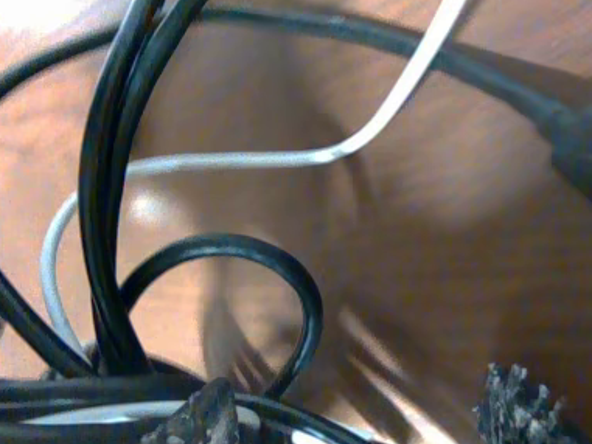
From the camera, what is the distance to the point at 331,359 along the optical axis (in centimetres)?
12.5

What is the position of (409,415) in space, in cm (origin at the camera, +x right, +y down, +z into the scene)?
(2.5, 4.2, 10.7)

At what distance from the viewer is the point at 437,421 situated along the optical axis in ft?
0.333

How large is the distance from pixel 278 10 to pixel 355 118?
0.145ft

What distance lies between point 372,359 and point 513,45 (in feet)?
0.239

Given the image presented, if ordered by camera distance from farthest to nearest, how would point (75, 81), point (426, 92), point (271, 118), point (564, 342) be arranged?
point (75, 81) > point (271, 118) > point (426, 92) > point (564, 342)

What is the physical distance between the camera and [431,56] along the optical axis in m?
0.103

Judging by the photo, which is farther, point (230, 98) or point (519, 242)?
point (230, 98)

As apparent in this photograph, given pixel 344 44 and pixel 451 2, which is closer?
pixel 451 2

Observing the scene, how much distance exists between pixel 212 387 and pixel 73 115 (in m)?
0.205

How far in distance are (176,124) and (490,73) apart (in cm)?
11.8

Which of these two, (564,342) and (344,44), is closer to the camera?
(564,342)

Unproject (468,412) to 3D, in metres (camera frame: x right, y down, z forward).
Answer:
(0.035, 0.038, 0.096)

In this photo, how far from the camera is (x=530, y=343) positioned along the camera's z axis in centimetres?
8.7

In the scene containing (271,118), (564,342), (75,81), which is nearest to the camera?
(564,342)

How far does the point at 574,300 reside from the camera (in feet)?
0.268

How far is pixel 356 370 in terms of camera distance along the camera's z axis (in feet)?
0.389

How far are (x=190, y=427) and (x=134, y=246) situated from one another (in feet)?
0.461

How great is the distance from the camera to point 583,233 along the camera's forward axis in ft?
0.266

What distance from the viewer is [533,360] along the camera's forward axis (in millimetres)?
86

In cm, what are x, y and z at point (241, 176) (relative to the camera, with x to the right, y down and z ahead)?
(-1.6, -1.4, 15.3)

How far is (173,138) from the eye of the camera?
0.604ft

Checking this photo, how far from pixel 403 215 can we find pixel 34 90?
263mm
